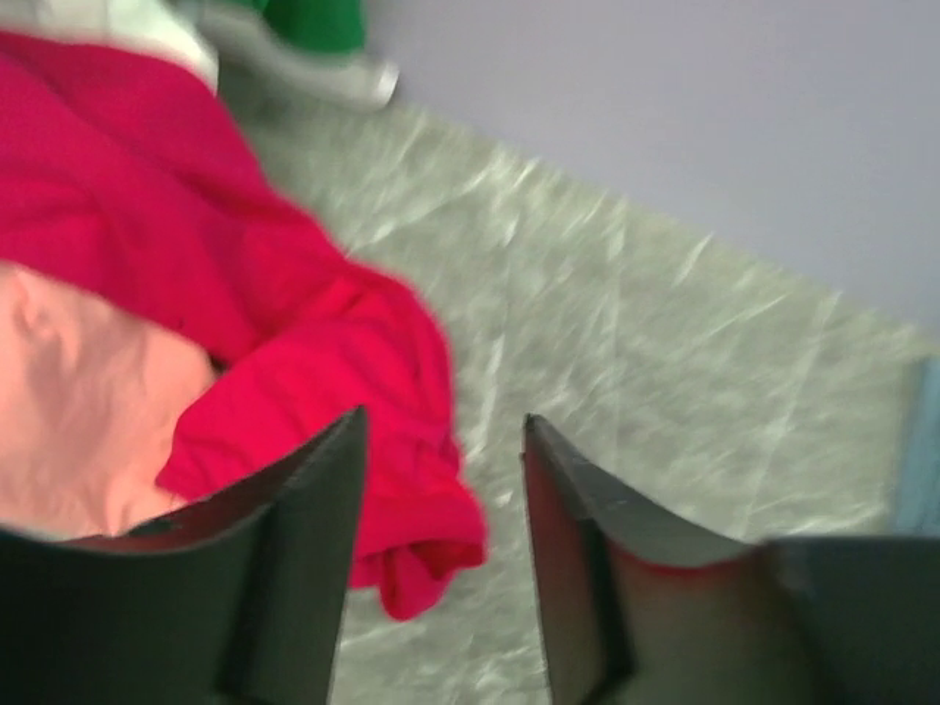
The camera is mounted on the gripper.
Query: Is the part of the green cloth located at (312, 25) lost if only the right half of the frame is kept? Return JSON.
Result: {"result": "yes"}
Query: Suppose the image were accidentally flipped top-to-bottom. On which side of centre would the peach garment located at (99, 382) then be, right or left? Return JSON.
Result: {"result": "left"}
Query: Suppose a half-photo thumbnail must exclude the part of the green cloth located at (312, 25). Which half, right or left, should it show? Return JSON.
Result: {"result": "right"}
